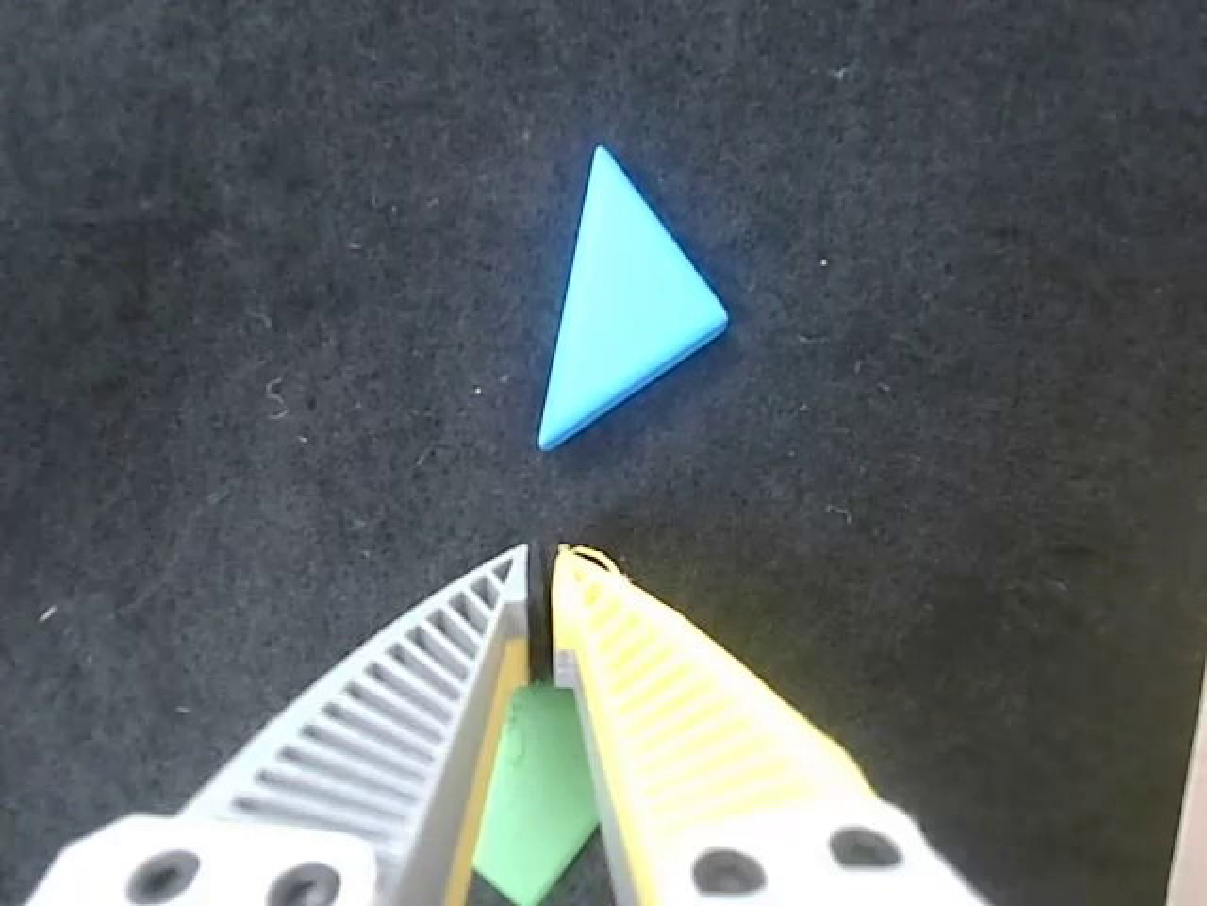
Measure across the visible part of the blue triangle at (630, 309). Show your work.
Actual size: about 2.4 cm
Edges: (565, 296), (724, 328)
Size in pixels = sqrt((724 - 565)^2 + (328 - 296)^2) = 162 px
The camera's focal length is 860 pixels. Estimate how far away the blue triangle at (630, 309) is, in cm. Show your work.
Distance from the camera = focal length * actual size / size in pixels = 860 * 2.4 / 162 = 12.7 cm
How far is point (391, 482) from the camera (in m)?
0.136
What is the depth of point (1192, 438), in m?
0.126
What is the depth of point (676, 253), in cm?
12.6
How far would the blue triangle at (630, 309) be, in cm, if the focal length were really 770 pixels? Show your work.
Distance from the camera = focal length * actual size / size in pixels = 770 * 2.4 / 162 = 11.4 cm
